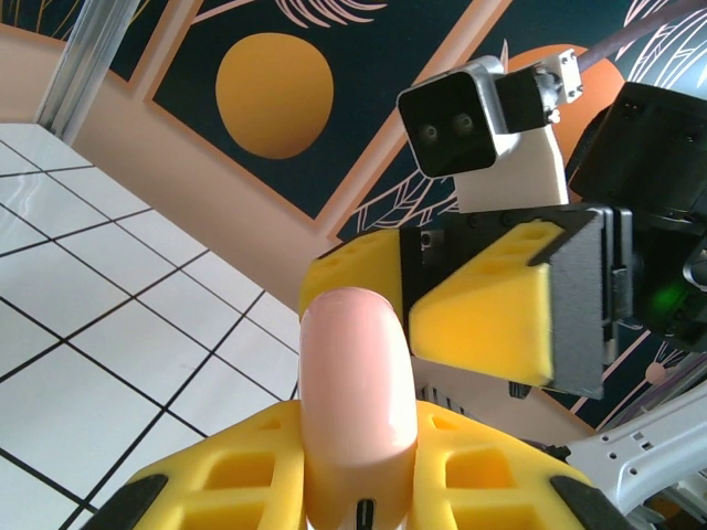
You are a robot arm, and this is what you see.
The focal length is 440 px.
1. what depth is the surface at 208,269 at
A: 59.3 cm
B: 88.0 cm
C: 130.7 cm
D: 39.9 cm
A: 59.3 cm
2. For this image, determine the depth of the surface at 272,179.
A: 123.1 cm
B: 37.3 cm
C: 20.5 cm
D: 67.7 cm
D: 67.7 cm
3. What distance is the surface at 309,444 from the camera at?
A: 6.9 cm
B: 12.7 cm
A: 6.9 cm
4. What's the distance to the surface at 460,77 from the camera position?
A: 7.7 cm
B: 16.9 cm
B: 16.9 cm
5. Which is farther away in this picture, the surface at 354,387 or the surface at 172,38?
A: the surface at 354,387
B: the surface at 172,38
B: the surface at 172,38
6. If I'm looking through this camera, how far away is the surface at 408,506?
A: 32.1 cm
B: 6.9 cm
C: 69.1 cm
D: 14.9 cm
B: 6.9 cm
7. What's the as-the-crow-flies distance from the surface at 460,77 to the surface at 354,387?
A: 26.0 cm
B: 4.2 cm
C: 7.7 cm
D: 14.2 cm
D: 14.2 cm
